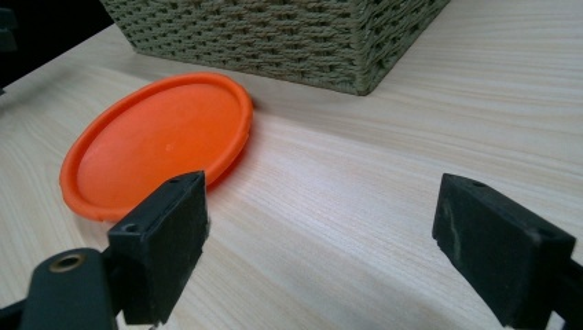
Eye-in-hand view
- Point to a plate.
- (158, 140)
